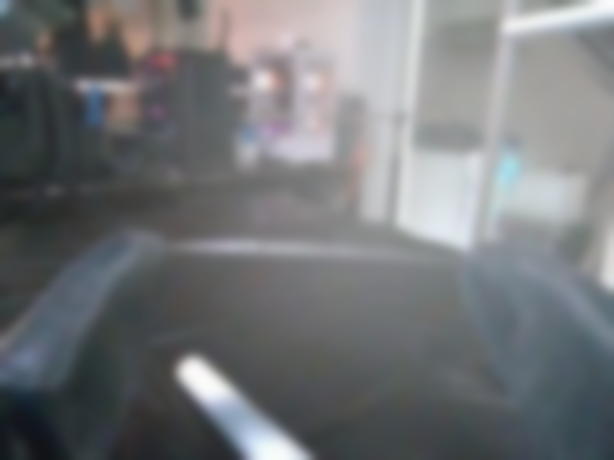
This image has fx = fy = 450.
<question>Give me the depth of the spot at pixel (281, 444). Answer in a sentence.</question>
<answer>The z-distance from the camera to the spot at pixel (281, 444) is 28.5cm.</answer>
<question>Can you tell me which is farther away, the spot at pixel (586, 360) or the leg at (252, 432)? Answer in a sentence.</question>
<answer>Measured from the camera, the farther of the spot at pixel (586, 360) and the leg at (252, 432) is the leg at (252, 432).</answer>
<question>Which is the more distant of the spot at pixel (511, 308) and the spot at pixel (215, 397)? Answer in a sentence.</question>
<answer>Of the spot at pixel (511, 308) and the spot at pixel (215, 397), the camera is farther from the spot at pixel (215, 397).</answer>
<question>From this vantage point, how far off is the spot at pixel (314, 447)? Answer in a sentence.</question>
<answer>The distance from the camera to the spot at pixel (314, 447) is 32.0cm.</answer>
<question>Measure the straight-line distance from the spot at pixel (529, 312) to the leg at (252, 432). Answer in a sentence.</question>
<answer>distance from the spot at pixel (529, 312) to the leg at (252, 432) is roughly 25.7cm</answer>
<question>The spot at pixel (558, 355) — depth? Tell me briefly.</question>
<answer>The depth of the spot at pixel (558, 355) is 7.4cm.</answer>
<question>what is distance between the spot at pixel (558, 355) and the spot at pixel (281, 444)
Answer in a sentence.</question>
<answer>The spot at pixel (558, 355) and the spot at pixel (281, 444) sit about 24.6cm from each other.</answer>
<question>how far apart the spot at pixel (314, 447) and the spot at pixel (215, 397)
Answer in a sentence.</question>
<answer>The distance of the spot at pixel (314, 447) from the spot at pixel (215, 397) is about 8.0cm.</answer>
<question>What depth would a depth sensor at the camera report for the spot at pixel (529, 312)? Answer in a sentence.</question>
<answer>Along the camera's viewing axis, the spot at pixel (529, 312) is 8.0cm out.</answer>
